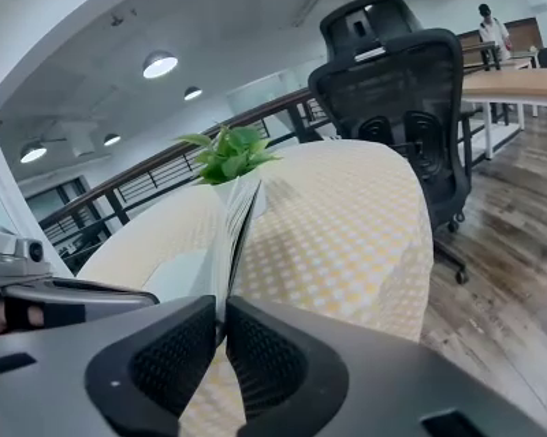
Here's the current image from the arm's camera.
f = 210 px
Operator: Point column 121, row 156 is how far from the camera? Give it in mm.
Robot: The camera is 4807 mm from point column 121, row 156.
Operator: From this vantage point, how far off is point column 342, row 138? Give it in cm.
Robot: Roughly 83.7 cm.
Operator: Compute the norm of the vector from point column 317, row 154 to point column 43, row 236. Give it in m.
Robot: About 1.902 m apart.
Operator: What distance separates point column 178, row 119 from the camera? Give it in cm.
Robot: Around 514.1 cm.
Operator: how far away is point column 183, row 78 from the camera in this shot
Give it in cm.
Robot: About 444.2 cm.
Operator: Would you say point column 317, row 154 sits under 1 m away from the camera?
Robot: yep
